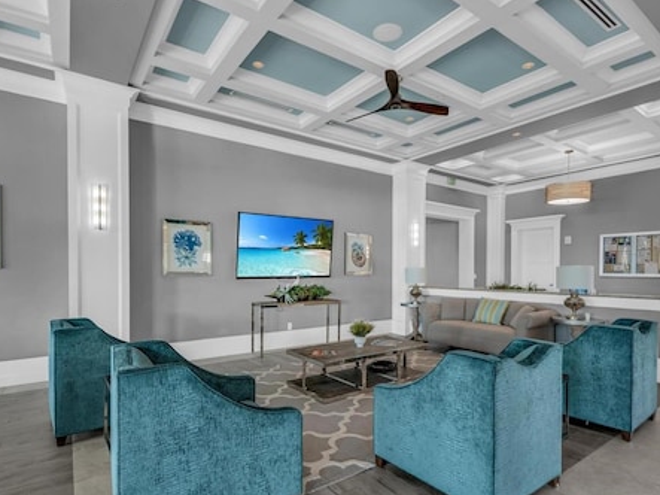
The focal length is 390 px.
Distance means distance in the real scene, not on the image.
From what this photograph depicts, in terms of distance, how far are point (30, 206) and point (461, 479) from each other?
4.87m

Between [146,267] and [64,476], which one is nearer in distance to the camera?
[64,476]

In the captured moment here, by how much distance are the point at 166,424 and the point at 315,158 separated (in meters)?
5.41

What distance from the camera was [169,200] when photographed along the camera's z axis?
5.25m

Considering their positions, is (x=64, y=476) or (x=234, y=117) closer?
(x=64, y=476)

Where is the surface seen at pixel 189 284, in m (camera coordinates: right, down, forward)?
(-1.87, 0.50, 5.34)

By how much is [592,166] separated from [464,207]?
2558mm

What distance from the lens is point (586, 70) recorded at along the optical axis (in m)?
4.08

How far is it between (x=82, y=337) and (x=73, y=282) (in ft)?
5.70

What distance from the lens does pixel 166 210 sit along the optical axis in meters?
5.23

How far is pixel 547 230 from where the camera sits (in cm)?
869

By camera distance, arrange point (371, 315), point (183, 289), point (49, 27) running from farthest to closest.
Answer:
point (371, 315) → point (183, 289) → point (49, 27)

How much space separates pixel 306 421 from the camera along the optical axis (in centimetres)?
324

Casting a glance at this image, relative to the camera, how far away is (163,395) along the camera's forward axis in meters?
1.68

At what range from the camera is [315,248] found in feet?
21.1

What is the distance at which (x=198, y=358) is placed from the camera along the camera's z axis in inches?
209

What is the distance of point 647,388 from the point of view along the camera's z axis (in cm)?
307

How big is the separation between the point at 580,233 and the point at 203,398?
8.52m

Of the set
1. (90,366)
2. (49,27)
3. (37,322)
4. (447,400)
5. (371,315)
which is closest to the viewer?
(447,400)

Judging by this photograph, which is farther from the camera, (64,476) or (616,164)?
(616,164)

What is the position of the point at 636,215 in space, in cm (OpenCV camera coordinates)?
(568, -58, 716)

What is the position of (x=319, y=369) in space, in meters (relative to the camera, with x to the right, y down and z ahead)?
(-0.12, 1.51, 4.80)

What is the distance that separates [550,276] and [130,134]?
27.6ft
